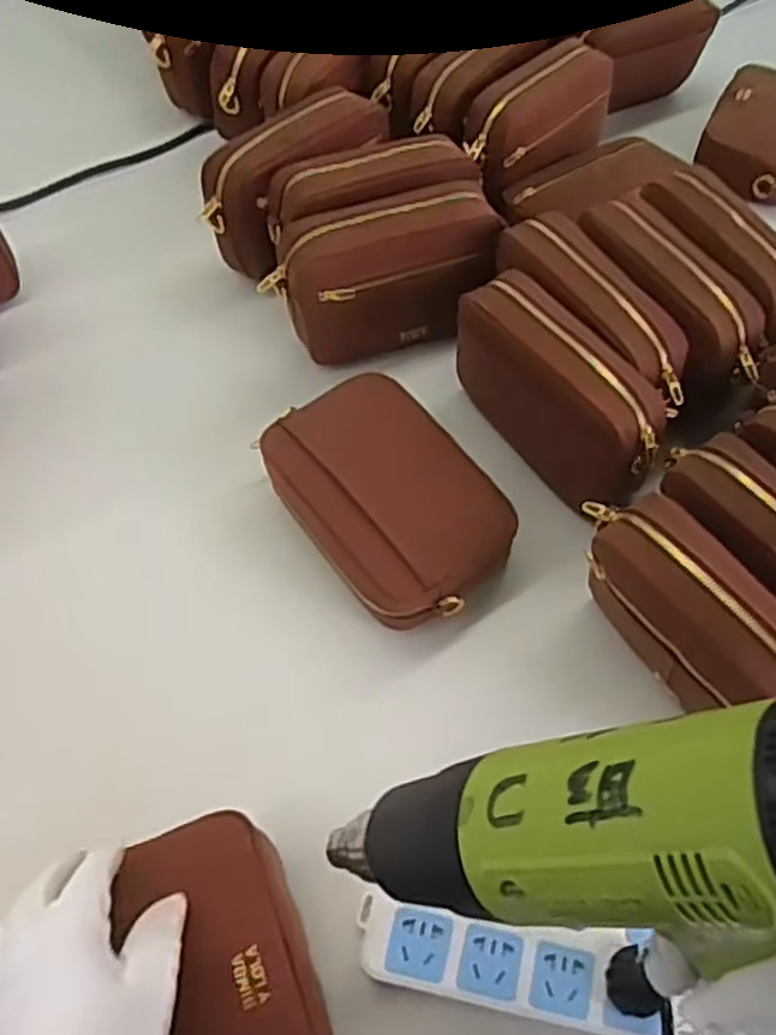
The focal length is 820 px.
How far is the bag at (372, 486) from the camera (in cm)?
60.4
